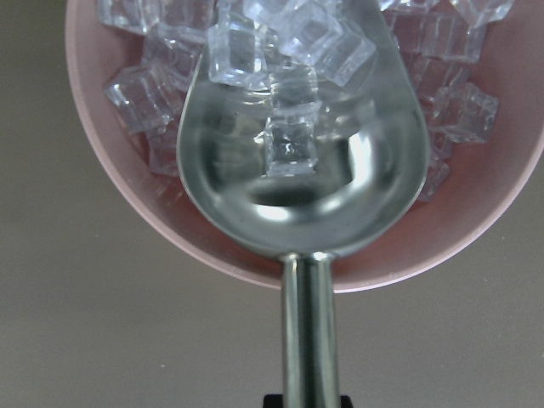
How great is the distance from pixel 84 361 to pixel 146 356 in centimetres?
3.7

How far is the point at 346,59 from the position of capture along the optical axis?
7.20 inches

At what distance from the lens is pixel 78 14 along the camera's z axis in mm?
152

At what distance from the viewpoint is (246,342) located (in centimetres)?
24.4

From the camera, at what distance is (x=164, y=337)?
240 millimetres

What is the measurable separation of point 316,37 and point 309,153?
55 millimetres

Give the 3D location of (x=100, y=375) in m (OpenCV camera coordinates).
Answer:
(-0.104, 0.104, 0.237)

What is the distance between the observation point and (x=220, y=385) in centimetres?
24.1

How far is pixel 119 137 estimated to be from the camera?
169mm

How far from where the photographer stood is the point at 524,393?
256 mm

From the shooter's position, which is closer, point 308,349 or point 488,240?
point 308,349

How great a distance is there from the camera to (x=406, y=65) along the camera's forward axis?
0.21m

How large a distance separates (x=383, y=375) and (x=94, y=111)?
223mm

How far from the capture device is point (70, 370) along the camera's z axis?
0.24m

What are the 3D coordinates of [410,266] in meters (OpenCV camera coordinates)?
(0.053, 0.024, 0.151)

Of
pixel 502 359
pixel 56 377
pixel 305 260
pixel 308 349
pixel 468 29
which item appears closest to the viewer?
pixel 308 349

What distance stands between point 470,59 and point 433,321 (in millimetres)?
159

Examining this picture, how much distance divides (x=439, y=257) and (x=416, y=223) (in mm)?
37

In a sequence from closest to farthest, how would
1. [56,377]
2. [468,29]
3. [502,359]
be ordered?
[468,29] → [56,377] → [502,359]

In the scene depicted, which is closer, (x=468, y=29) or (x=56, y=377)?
(x=468, y=29)

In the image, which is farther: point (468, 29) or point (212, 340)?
point (212, 340)

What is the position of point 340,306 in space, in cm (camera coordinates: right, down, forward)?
(4.3, 6.6, 24.9)

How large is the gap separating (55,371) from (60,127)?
0.488 ft
